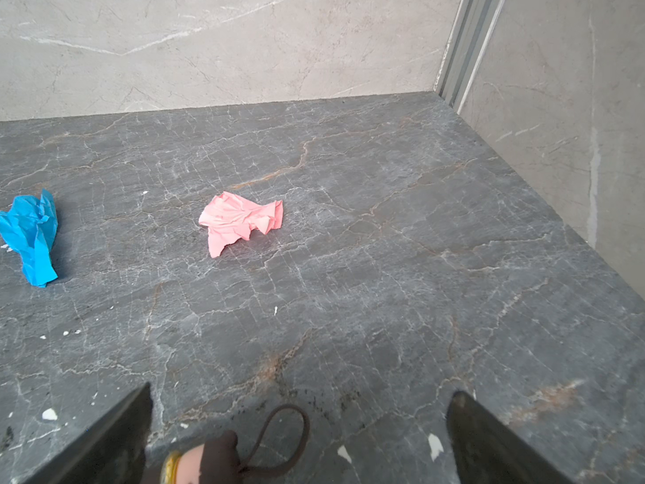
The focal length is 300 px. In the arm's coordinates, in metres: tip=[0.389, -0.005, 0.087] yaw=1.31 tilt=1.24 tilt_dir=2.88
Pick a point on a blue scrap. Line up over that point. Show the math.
Blue scrap: at (25, 226)
Going straight down, the gripper lands at: (296, 456)
Error right in the image ≈ -0.212 m
Error up in the image ≈ 0.137 m
Image right, in the arm's axes = (cos(yaw), sin(yaw)) = (cos(1.31), sin(1.31)) = (0.258, 0.966)
Image up, in the arm's axes = (-sin(yaw), cos(yaw)) = (-0.966, 0.258)
Move = error right × image right + error up × image up = -0.212 × (0.258, 0.966) + 0.137 × (-0.966, 0.258) = (-0.187, -0.169) m
Target = tip + move = (0.389, -0.005) + (-0.187, -0.169) = (0.202, -0.174) m
Length of the move = √((-0.187)² + (-0.169)²) = 0.252 m
Lined up before moving (within 0.02 m)? 0.252 ≥ 0.02, so no
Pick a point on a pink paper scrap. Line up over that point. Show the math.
Pink paper scrap: at (232, 215)
Going straight down, the gripper lands at: (296, 456)
Error right in the image ≈ -0.054 m
Error up in the image ≈ 0.151 m
Image right, in the arm's axes = (cos(yaw), sin(yaw)) = (cos(1.31), sin(1.31)) = (0.258, 0.966)
Image up, in the arm's axes = (-sin(yaw), cos(yaw)) = (-0.966, 0.258)
Move = error right × image right + error up × image up = -0.054 × (0.258, 0.966) + 0.151 × (-0.966, 0.258) = (-0.160, -0.013) m
Target = tip + move = (0.389, -0.005) + (-0.160, -0.013) = (0.229, -0.018) m
Length of the move = √((-0.160)² + (-0.013)²) = 0.161 m
Lined up before moving (within 0.02 m)? 0.161 ≥ 0.02, so no
